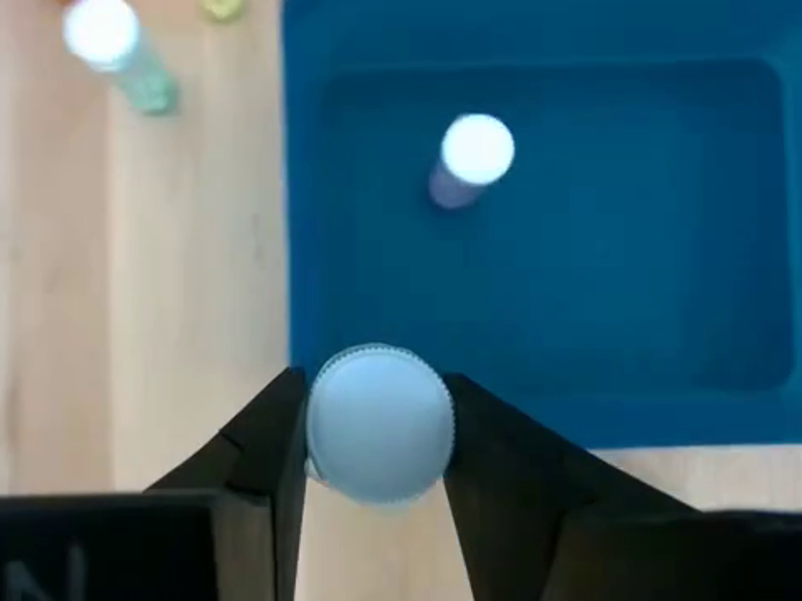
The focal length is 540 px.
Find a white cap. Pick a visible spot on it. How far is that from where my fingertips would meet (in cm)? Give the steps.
Where the fingertips would meet: at (384, 400), depth: about 11.0 cm
White cap: at (480, 142), depth: about 20.2 cm
Ahead = object depth - fingertip depth = 20.2 - 11.0 = 9.2 cm
Right of the fingertips: about 4.5 cm
Down from the fingertips: about -8.0 cm
Total distance = sqrt(ahead^2 + right^2 + down^2) = sqrt(9.2^2 + 4.5^2 + (-8.0)^2) = 13.0 cm
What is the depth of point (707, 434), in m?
0.24
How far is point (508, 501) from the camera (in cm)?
7.0
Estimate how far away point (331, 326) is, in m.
0.26
